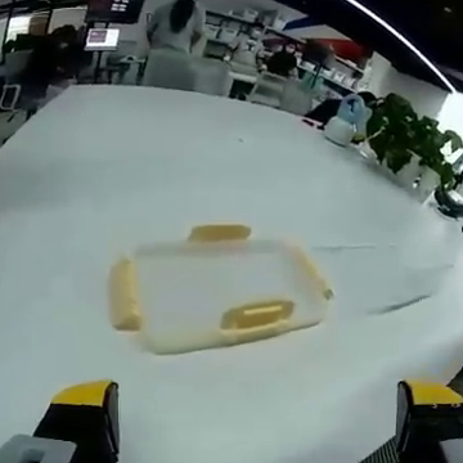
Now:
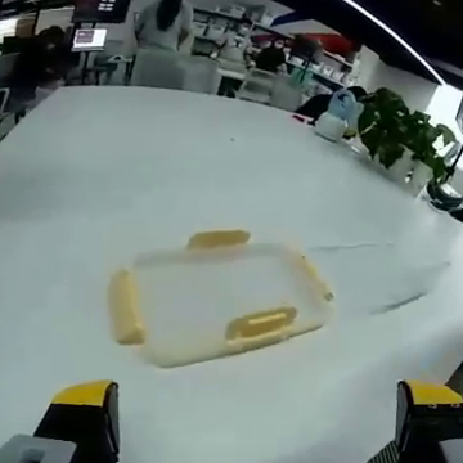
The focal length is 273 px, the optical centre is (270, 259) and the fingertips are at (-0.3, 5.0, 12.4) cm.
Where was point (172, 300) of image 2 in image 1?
[171, 290]
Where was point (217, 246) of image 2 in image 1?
[219, 240]
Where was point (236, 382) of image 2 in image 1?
[229, 373]
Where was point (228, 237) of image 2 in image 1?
[228, 231]
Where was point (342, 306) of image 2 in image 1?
[342, 304]
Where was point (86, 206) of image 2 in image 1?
[92, 198]
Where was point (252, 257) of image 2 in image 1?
[253, 253]
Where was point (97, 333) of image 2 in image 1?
[95, 319]
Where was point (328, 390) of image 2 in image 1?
[323, 386]
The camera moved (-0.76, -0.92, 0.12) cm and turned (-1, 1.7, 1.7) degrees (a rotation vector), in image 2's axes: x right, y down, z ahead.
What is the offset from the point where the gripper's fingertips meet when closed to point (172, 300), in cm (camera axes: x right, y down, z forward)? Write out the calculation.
In image 1: (171, 290)
Lens distortion: too large to triangulate
Estimated depth ≈ 21.1 cm
Right of the camera ≈ -8.0 cm
Down from the camera ≈ 3.4 cm
Offset = (right, down, depth) − fingertips = (-8.0, 3.4, 21.1) − (-0.3, 5.0, 12.4) = (-7.7, -1.6, 8.7) cm
Between the fingers? no
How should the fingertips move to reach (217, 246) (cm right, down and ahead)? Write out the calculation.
In image 1: (219, 240)
Lens distortion: small
Without the rotation = (219, 240) rotated by (1, -1.7, -1.7) degrees = (210, 237)
Disparity in y = 237 − 246 = -9 px, too small to triangulate
Estimated depth ≈ 26.7 cm
Right of the camera = (x − centre x) × depth / focal length = (217 − 270) × 26.7 / 273 = -5.2 cm
Down from the camera = (y − centre y) × depth / focal length = (246 − 259) × 26.7 / 273 = -1.3 cm
Offset = (right, down, depth) − fingertips = (-5.2, -1.3, 26.7) − (-0.3, 5.0, 12.4) = (-4.9, -6.3, 14.3) cm
Between the fingers? no
